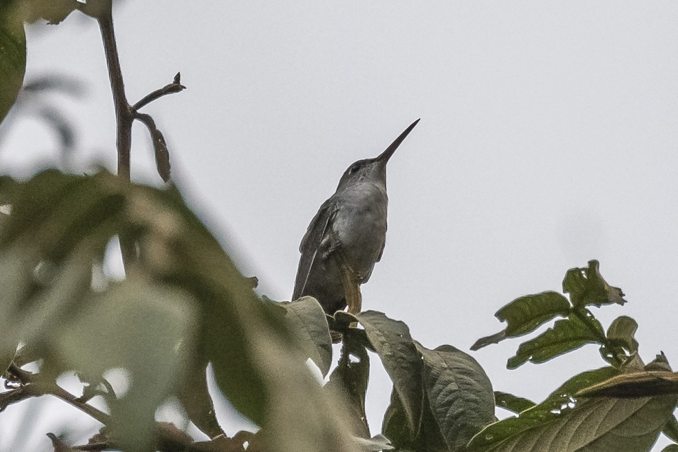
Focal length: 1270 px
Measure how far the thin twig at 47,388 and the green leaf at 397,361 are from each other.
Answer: 16 cm.
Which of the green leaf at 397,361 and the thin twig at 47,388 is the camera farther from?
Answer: The green leaf.
